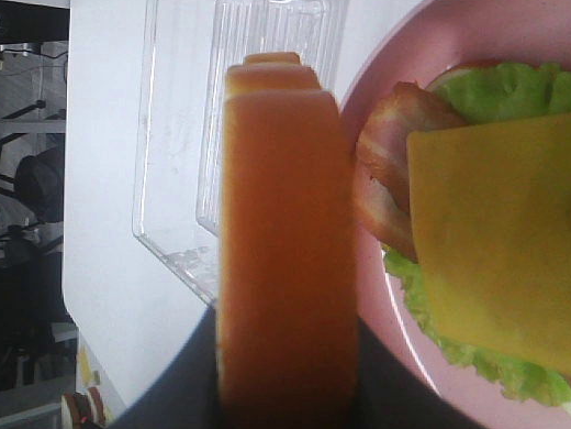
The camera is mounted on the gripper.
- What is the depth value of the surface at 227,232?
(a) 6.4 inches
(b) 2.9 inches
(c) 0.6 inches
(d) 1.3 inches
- b
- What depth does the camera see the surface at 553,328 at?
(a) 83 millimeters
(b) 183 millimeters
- b
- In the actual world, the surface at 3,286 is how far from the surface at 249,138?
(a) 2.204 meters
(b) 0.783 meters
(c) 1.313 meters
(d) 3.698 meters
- a
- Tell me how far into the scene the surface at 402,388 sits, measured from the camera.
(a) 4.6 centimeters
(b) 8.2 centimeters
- b
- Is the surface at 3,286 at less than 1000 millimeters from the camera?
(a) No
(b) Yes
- a
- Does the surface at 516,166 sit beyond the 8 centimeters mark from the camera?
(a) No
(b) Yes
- b
